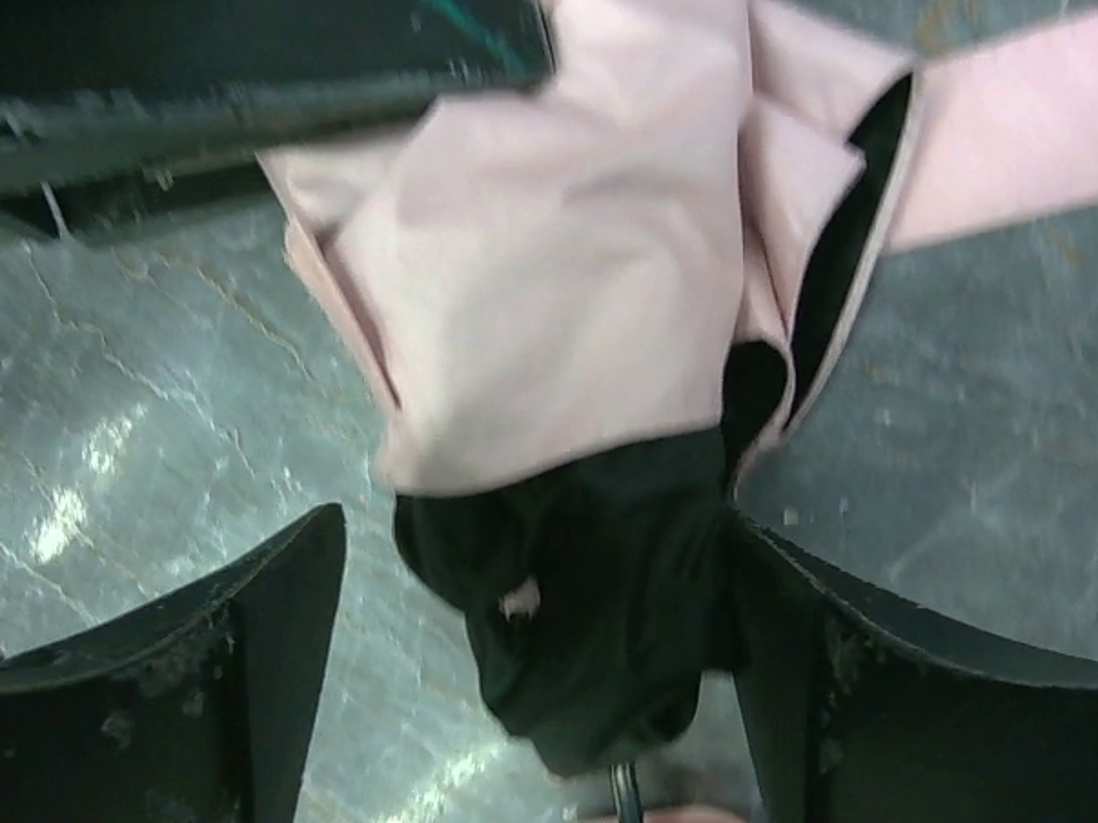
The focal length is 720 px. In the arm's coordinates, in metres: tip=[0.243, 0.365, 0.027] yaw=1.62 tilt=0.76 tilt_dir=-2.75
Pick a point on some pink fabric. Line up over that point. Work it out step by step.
Pink fabric: at (538, 268)
Spot straight below the gripper: (527, 523)
Offset right in the picture ≈ 0.014 m
Offset up in the picture ≈ 0.049 m
Picture right, in the arm's axes = (cos(yaw), sin(yaw)) = (cos(1.62), sin(1.62)) = (-0.049, 0.999)
Picture up, in the arm's axes = (-sin(yaw), cos(yaw)) = (-0.999, -0.049)
Move = offset right × picture right + offset up × picture up = 0.014 × (-0.049, 0.999) + 0.049 × (-0.999, -0.049) = (-0.050, 0.012) m
Target = tip + move = (0.243, 0.365) + (-0.050, 0.012) = (0.193, 0.377) m
Distance to move = √((-0.050)² + 0.012²) = 0.051 m
Already lined up (within 0.02 m)? 0.051 ≥ 0.02, so no
